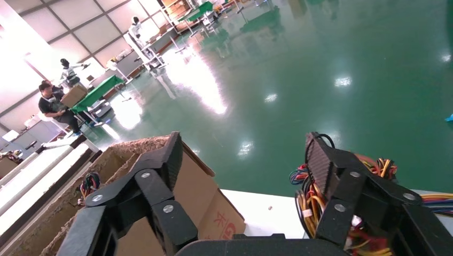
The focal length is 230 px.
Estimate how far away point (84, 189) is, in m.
0.463
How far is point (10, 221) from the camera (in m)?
0.942
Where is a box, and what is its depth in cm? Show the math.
Pixel: (77, 93)
Edge pixels: (65, 104), (84, 87)
Apparent span = sqrt((84 - 65)**2 + (104 - 87)**2) = 25 px
True span ~ 51.7 cm
Depth = focal length * true span / apparent span = 230 * 51.7 / 25 = 475.6 cm
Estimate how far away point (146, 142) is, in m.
0.464
